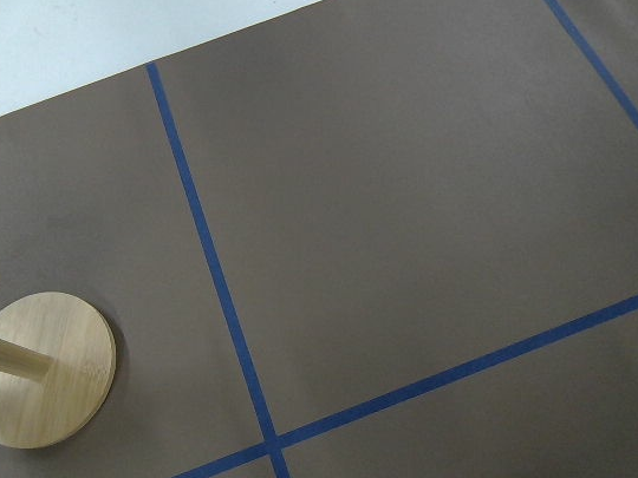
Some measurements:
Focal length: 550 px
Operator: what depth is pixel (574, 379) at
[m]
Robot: 0.42 meters
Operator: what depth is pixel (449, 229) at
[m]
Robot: 0.47 meters
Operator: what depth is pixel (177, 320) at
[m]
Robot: 0.46 meters
